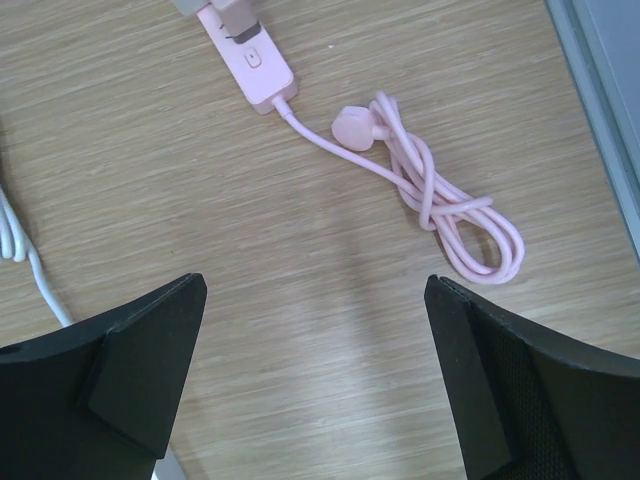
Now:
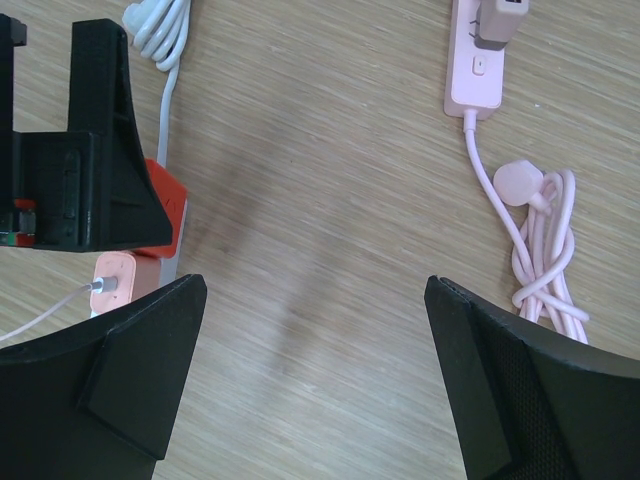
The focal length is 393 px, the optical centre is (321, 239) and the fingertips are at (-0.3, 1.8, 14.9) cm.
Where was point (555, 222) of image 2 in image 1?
[399, 142]
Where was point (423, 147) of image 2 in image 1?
[265, 157]
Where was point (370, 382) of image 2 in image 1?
[363, 381]
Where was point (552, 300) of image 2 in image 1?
[451, 208]
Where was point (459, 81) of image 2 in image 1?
[246, 83]
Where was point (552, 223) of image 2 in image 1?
[400, 144]
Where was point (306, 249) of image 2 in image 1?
[235, 314]
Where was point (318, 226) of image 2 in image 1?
[230, 288]
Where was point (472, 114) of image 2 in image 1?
[279, 101]
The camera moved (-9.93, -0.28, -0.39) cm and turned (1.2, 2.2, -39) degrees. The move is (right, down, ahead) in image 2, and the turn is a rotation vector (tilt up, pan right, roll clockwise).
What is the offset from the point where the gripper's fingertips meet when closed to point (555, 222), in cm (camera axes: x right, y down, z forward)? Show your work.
In image 1: (399, 142)
Lens distortion: small
Without the rotation = (399, 142) rotated by (-1.2, -2.2, 39) degrees = (425, 216)
Shift in x = 425 − 555 = -130 px
Pixels from centre = 425 − 321 = 104 px
Depth = (focal length × move right − pixels from centre × move ahead) ÷ shift = (393 × (-9.93) − 104 × (-0.39)) ÷ (-130) = (-3902.49 − (-40.56)) ÷ (-130) = -3861.93 ÷ (-130) = 29.7 cm
Right of the camera ≈ 17.9 cm
Down from the camera ≈ -1.3 cm
From the fingertips = (right, down, depth) − fingertips = (17.9, -1.3, 29.7) − (-0.3, 1.8, 14.9) = (18.2, -3.1, 14.8) cm
Between the fingers? no
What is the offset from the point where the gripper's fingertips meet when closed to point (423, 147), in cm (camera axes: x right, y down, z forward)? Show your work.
In image 1: (265, 157)
Lens distortion: small
Without the rotation = (265, 157) rotated by (-1.2, -2.2, 39) degrees = (312, 143)
Shift in x = 312 − 423 = -111 px
Pixels from centre = 312 − 321 = -9 px
Depth = (focal length × move right − pixels from centre × move ahead) ÷ shift = (393 × (-9.93) − (-9) × (-0.39)) ÷ (-111) = (-3902.49 − 3.51) ÷ (-111) = -3906 ÷ (-111) = 35.2 cm
Right of the camera = (x − centre x) × depth ÷ focal length = (423 − 321) × 35.2 ÷ 393 = 9.1 cm
Down from the camera = (y − centre y) × depth ÷ focal length = (147 − 239) × 35.2 ÷ 393 = -8.2 cm
From the fingertips = (right, down, depth) − fingertips = (9.1, -8.2, 35.2) − (-0.3, 1.8, 14.9) = (9.4, -10.0, 20.3) cm
Between the fingers? no
